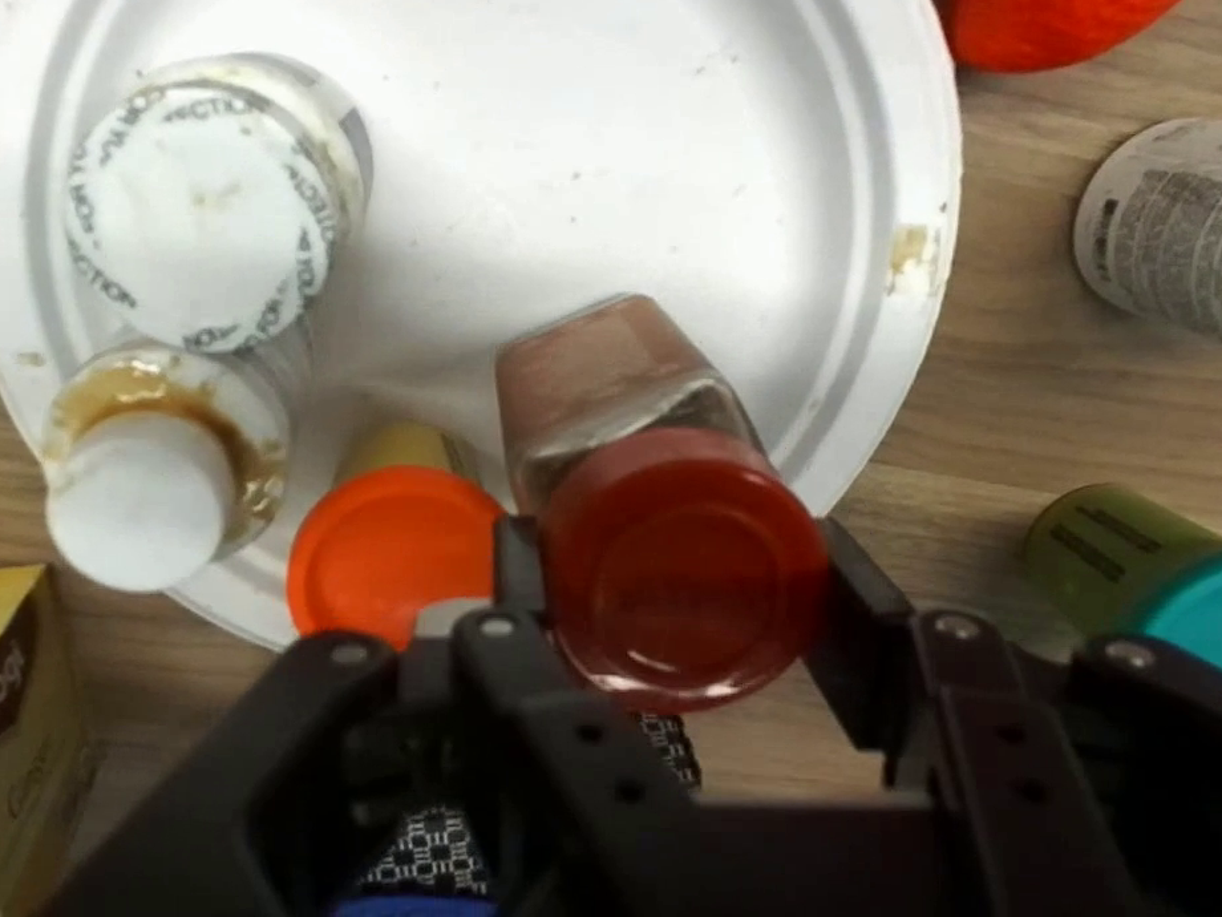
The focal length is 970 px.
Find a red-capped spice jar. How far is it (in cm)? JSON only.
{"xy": [684, 560], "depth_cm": 14.8}
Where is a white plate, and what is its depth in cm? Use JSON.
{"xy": [667, 128], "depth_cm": 22.3}
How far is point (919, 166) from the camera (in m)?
0.21
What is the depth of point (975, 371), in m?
0.26
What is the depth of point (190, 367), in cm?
16.1
